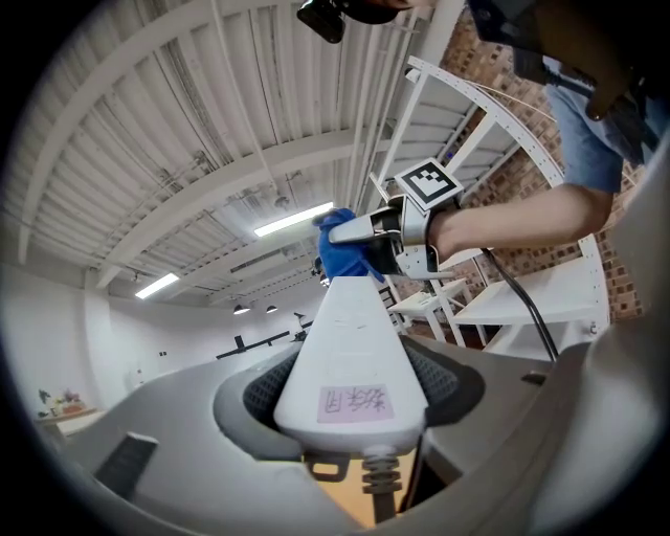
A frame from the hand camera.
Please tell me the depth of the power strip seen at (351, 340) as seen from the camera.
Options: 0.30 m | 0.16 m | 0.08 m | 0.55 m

0.08 m

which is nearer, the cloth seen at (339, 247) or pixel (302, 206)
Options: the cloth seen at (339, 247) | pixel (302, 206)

the cloth seen at (339, 247)

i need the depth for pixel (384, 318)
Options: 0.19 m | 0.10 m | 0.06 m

0.10 m

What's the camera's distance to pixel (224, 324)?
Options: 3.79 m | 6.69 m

3.79 m

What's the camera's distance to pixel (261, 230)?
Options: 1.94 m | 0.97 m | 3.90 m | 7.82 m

1.94 m

